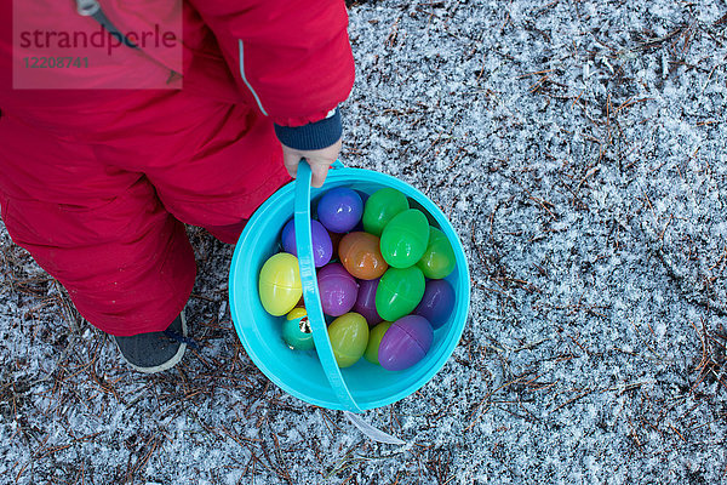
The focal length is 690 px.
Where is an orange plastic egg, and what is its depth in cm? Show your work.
Location: (362, 256)
Edges: (344, 235), (379, 277)
Size in pixels = √((379 − 344)² + (277 − 235)²) = 55 px
Real size ≈ 5.2 cm
Depth = focal length × real size / size in pixels = 690 × 5.2 / 55 = 65.2 cm
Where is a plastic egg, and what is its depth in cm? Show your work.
Location: (280, 284)
Edges: (276, 315), (282, 252)
Size in pixels = √((282 − 276)² + (315 − 252)²) = 63 px
Real size ≈ 6.0 cm
Depth = focal length × real size / size in pixels = 690 × 6.0 / 63 = 65.7 cm
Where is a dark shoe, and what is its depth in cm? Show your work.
Location: (155, 347)
Edges: (124, 358), (189, 338)
Size in pixels = √((189 − 124)² + (358 − 338)²) = 68 px
Real size ≈ 7.1 cm
Depth = focal length × real size / size in pixels = 690 × 7.1 / 68 = 72.0 cm
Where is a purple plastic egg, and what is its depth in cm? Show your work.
Location: (405, 343)
Edges: (383, 366), (425, 319)
Size in pixels = √((425 − 383)² + (366 − 319)²) = 63 px
Real size ≈ 5.8 cm
Depth = focal length × real size / size in pixels = 690 × 5.8 / 63 = 63.5 cm
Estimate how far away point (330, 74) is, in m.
0.480
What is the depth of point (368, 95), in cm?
79.8
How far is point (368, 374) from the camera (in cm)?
68.9
